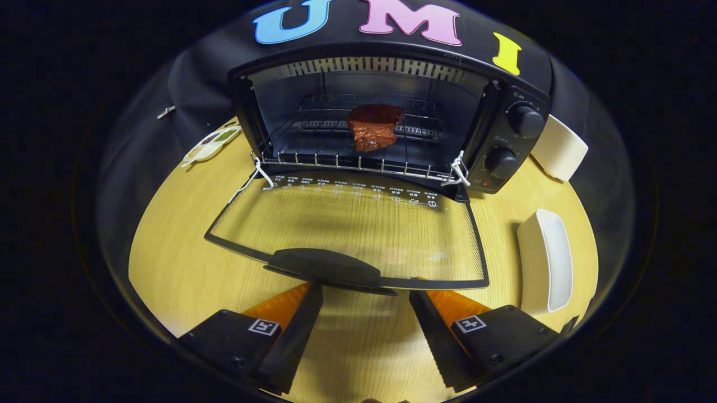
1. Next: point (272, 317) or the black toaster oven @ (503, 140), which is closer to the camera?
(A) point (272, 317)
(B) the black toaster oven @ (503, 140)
(A) point (272, 317)
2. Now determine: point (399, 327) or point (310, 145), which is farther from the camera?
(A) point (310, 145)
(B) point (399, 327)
(A) point (310, 145)
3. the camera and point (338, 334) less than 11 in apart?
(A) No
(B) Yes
(B) Yes
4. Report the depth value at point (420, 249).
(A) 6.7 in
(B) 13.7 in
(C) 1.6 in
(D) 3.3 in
(A) 6.7 in
